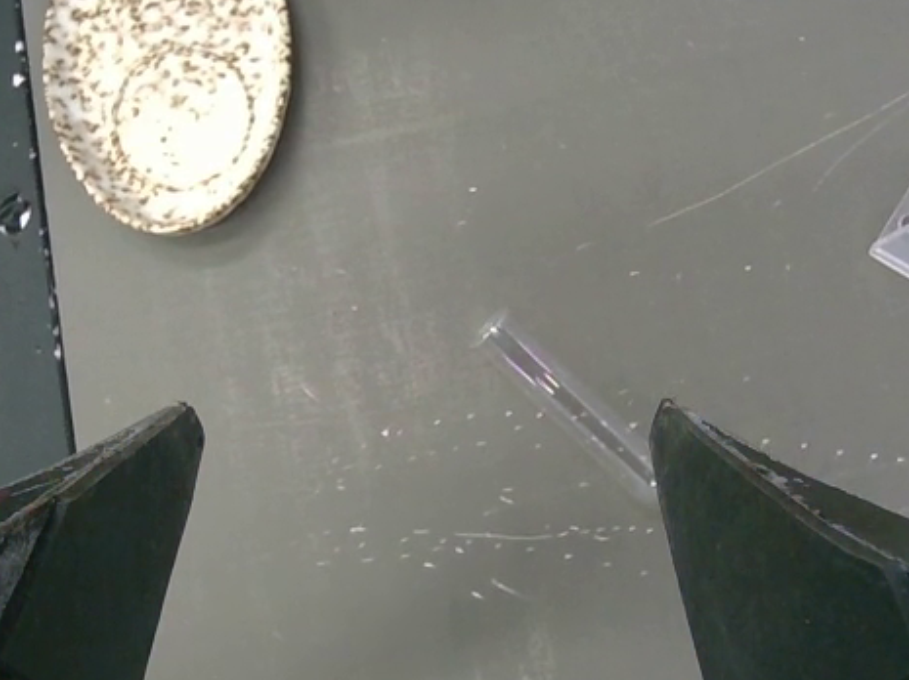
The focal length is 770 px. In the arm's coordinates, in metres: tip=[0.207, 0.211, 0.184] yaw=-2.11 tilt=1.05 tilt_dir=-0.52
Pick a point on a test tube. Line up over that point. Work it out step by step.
Test tube: at (567, 401)
Spot straight below the gripper: (443, 447)
Offset right in the image ≈ 0.051 m
Offset up in the image ≈ 0.019 m
Image right, in the arm's axes = (cos(yaw), sin(yaw)) = (cos(-2.11), sin(-2.11)) = (-0.513, -0.858)
Image up, in the arm's axes = (-sin(yaw), cos(yaw)) = (0.858, -0.513)
Move = offset right · image right + offset up · image up = 0.051 · (-0.513, -0.858) + 0.019 · (0.858, -0.513) = (-0.010, -0.054) m
New position = tip + move = (0.207, 0.211) + (-0.010, -0.054) = (0.197, 0.157) m
Length of the move = √((-0.010)² + (-0.054)²) = 0.055 m
Lined up already (within 0.02 m)? 0.055 ≥ 0.02, so no
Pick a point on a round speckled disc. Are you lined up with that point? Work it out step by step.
Round speckled disc: at (167, 34)
Spot straight below the gripper: (443, 447)
Offset right in the image ≈ -0.128 m
Offset up in the image ≈ 0.187 m
Image right, in the arm's axes = (cos(yaw), sin(yaw)) = (cos(-2.11), sin(-2.11)) = (-0.513, -0.858)
Image up, in the arm's axes = (-sin(yaw), cos(yaw)) = (0.858, -0.513)
Move = offset right · image right + offset up · image up = -0.128 · (-0.513, -0.858) + 0.187 · (0.858, -0.513) = (0.226, 0.014) m
New position = tip + move = (0.207, 0.211) + (0.226, 0.014) = (0.433, 0.225) m
Length of the move = √(0.226² + 0.014²) = 0.226 m
Lined up (within 0.02 m)? 0.226 ≥ 0.02, so no
